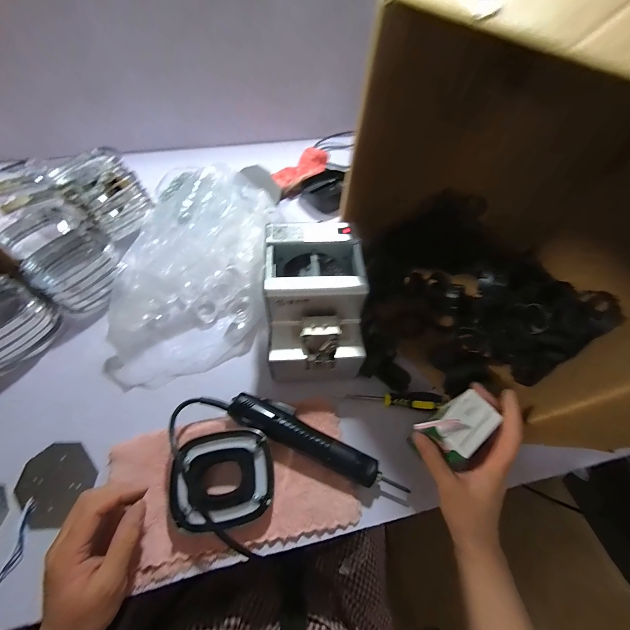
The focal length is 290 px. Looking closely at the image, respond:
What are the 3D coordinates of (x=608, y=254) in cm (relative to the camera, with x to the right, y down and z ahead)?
(42.6, -8.8, 42.0)

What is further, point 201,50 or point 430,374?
point 201,50

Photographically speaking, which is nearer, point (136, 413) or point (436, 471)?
point (436, 471)

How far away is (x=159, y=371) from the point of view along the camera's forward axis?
0.43 m

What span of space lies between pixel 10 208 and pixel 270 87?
0.61m

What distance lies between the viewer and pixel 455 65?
515mm

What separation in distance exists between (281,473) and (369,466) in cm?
11.0

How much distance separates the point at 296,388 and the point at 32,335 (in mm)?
379

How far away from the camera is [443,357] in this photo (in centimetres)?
43.2

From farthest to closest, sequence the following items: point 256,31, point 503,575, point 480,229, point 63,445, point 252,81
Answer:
1. point 252,81
2. point 256,31
3. point 480,229
4. point 63,445
5. point 503,575

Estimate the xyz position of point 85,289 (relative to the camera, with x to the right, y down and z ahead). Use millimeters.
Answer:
(-347, -39, 438)

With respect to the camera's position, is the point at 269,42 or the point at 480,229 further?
the point at 269,42

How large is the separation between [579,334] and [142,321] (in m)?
0.66

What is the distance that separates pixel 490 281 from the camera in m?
0.48

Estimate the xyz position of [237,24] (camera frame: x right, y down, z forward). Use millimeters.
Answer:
(-162, -609, 607)

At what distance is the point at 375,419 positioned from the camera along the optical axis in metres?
0.41

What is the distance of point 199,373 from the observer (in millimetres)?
429

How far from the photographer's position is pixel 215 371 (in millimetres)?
433

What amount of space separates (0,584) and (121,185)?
0.55 m

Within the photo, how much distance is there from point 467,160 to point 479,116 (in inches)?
2.83

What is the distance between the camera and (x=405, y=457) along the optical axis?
0.38 meters

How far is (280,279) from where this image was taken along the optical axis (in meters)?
0.35

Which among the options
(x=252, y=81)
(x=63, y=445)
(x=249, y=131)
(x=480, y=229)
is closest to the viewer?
(x=63, y=445)
